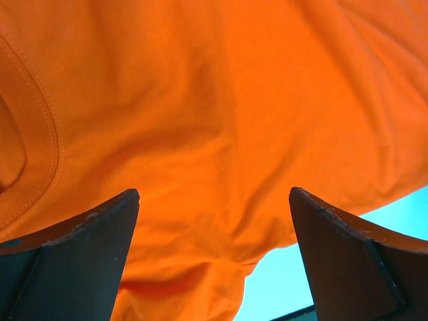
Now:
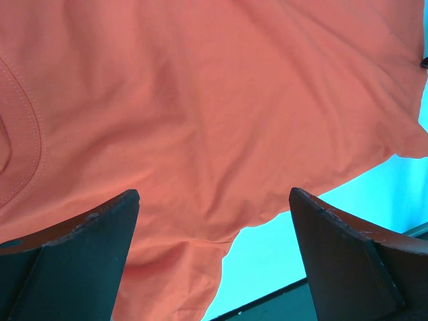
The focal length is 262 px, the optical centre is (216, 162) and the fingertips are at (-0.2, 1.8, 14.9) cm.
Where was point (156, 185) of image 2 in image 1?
[180, 201]
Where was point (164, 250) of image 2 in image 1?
[185, 269]
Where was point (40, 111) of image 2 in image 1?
[58, 115]
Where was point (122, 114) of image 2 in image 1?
[149, 122]
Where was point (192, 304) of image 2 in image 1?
out of view
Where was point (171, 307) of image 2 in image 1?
out of view
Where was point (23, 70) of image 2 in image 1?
[41, 69]
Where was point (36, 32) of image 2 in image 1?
[57, 24]
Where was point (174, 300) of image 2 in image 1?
out of view
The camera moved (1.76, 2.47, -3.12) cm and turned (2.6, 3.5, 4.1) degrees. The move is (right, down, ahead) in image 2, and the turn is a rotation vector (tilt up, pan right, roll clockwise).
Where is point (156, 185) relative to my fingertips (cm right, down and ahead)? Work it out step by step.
Match in image 1: (180, 201)
Lens distortion: small
With the camera's turn undone = (180, 201) rotated by (-2.6, -3.5, -4.1) degrees = (167, 217)
Parallax in y = 217 - 185 = 32 px
Pixels from centre = 217 - 162 = 55 px
Depth = (focal length · move down - pixels from centre · move ahead) / parallax = (262 · 2.47 - 55 · (-3.12)) / 32 = (647.14 - (-171.6)) / 32 = 818.74 / 32 = 25.6 cm
Right of the camera = (x - centre x) · depth / focal length = (156 - 216) · 25.6 / 262 = -5.9 cm
Down from the camera = (y - centre y) · depth / focal length = (185 - 162) · 25.6 / 262 = 2.2 cm
From the fingertips = (right, down, depth) - fingertips = (-5.9, 2.2, 25.6) - (-0.2, 1.8, 14.9) = (-5.7, 0.4, 10.7) cm
Between the fingers? no
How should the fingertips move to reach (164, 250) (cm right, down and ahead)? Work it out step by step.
Match in image 1: (185, 269)
Lens distortion: small
With the camera's turn undone = (185, 269) rotated by (-2.6, -3.5, -4.1) degrees = (176, 287)
Parallax in y = 287 - 250 = 37 px
Pixels from centre = 287 - 162 = 125 px
Depth = (focal length · move down - pixels from centre · move ahead) / parallax = (262 · 2.47 - 125 · (-3.12)) / 37 = (647.14 - (-390)) / 37 = 1037.14 / 37 = 28.0 cm
Right of the camera = (x - centre x) · depth / focal length = (164 - 216) · 28.0 / 262 = -5.6 cm
Down from the camera = (y - centre y) · depth / focal length = (250 - 162) · 28.0 / 262 = 9.4 cm
From the fingertips = (right, down, depth) - fingertips = (-5.6, 9.4, 28.0) - (-0.2, 1.8, 14.9) = (-5.4, 7.6, 13.1) cm
Between the fingers? no
